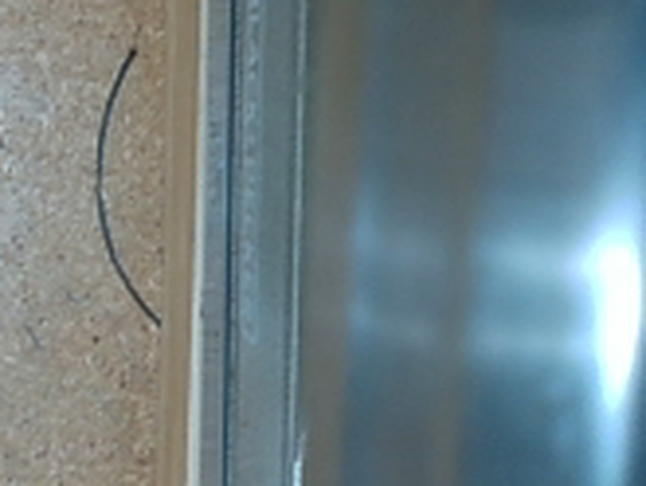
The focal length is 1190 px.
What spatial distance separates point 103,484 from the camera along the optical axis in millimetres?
313

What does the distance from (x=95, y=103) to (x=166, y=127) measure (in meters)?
0.018

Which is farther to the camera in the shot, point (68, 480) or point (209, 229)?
point (68, 480)

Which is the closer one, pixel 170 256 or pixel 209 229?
pixel 209 229

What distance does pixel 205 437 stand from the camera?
23.8cm

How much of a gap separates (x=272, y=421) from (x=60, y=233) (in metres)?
0.089

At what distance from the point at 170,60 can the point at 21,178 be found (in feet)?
0.148

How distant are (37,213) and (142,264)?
2.9 centimetres

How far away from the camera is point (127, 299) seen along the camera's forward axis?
0.990 feet

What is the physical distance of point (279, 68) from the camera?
8.52 inches

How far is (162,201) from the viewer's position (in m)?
0.297

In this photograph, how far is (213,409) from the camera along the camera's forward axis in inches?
9.29

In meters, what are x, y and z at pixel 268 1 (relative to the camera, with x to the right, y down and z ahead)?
(-0.010, -0.043, 0.213)

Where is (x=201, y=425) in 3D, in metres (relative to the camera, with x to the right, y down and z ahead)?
(-0.024, 0.035, 0.239)

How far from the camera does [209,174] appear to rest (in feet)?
0.739

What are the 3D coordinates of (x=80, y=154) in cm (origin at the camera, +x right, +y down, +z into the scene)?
(-5.9, -2.1, 28.9)

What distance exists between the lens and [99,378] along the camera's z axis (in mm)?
305

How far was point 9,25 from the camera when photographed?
0.278 metres

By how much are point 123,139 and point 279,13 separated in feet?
0.291

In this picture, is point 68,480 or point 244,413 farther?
point 68,480

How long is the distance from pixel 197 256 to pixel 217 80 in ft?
0.116
